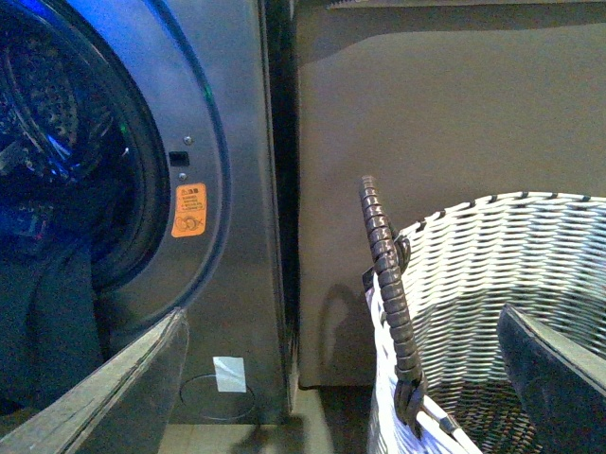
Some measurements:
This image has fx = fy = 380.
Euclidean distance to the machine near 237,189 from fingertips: 29.5 cm
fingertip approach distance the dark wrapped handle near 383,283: 8.1 cm
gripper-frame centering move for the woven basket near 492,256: right by 19.9 cm, then down by 16.1 cm
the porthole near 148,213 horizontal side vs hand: left
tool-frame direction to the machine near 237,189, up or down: down
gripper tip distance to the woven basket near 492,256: 37.1 cm
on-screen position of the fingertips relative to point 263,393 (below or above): above
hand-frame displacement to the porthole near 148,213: left by 17.7 cm, then down by 11.7 cm, then forward by 28.6 cm
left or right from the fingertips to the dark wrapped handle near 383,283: right
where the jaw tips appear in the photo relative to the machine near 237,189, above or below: below
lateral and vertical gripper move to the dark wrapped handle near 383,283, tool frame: right by 3.3 cm, then down by 5.2 cm
